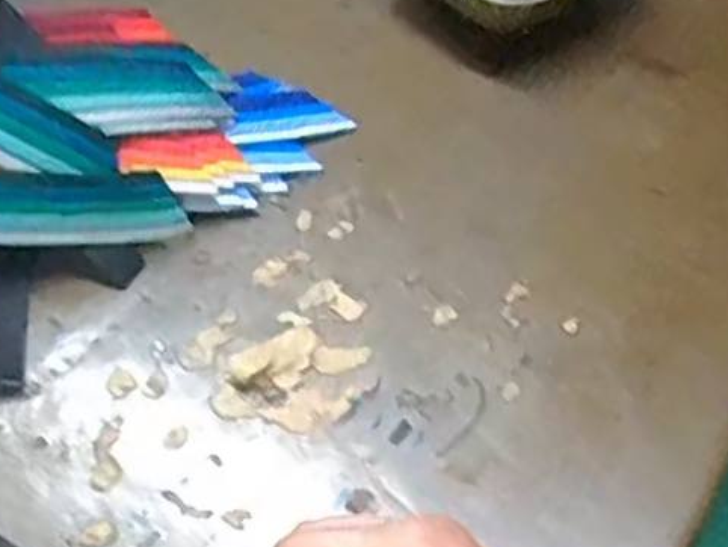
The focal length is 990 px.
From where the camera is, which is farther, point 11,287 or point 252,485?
point 11,287

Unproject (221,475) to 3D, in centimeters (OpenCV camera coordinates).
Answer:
(-5.5, 7.8, 37.9)

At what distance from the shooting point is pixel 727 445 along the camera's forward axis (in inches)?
15.50

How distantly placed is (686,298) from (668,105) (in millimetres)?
135

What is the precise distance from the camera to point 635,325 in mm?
426

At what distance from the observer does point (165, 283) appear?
1.443ft

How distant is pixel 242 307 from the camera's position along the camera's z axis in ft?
1.413

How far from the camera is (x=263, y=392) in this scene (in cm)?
40.4

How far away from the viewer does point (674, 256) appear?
450 mm

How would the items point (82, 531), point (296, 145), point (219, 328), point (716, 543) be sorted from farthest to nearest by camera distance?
1. point (716, 543)
2. point (296, 145)
3. point (219, 328)
4. point (82, 531)

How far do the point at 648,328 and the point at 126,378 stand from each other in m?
0.222

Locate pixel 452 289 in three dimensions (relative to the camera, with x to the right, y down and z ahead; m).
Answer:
(0.040, 0.007, 0.440)

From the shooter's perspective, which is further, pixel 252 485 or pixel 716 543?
pixel 716 543

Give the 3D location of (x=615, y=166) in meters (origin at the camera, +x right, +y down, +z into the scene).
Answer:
(0.125, -0.052, 0.493)

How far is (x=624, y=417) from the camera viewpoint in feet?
1.301

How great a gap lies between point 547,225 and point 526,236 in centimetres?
1.4

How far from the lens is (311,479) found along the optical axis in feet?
1.235

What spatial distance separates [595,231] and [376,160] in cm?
11.1

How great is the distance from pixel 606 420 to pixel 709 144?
173 mm

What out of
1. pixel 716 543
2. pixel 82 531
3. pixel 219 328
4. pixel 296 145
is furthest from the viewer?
pixel 716 543

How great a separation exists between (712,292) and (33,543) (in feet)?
0.985

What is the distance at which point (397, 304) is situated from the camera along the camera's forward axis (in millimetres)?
433
